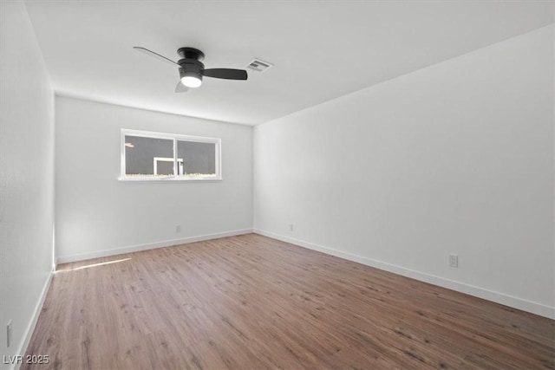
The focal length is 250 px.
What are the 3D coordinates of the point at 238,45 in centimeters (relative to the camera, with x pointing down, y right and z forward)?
(-134, -37, 237)

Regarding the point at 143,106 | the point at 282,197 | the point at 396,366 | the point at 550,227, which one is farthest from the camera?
the point at 282,197

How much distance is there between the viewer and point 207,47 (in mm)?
2385

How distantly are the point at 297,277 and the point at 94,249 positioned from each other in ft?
10.6

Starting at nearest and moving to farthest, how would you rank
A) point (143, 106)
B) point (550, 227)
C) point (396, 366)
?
point (396, 366) < point (550, 227) < point (143, 106)

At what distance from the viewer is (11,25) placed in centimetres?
154

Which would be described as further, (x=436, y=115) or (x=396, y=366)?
(x=436, y=115)

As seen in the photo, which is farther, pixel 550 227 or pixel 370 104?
pixel 370 104

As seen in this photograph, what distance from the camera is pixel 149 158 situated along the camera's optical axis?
4539mm

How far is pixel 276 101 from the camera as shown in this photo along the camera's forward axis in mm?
4012

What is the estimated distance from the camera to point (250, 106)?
423 cm

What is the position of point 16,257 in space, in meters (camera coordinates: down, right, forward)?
(0.47, -1.70, 1.61)

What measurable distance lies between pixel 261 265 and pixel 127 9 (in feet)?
10.2

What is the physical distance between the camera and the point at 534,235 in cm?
221

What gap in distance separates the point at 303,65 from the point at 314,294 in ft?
8.24

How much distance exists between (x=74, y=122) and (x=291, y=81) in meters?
3.36

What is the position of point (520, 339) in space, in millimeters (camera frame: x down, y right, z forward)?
(1154, 1818, 1851)

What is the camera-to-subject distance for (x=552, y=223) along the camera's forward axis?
83.5 inches

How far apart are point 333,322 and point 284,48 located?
101 inches

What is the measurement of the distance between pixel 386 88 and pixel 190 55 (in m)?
2.44

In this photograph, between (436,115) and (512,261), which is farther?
(436,115)

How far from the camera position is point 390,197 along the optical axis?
3.24m

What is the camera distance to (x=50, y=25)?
80.1 inches
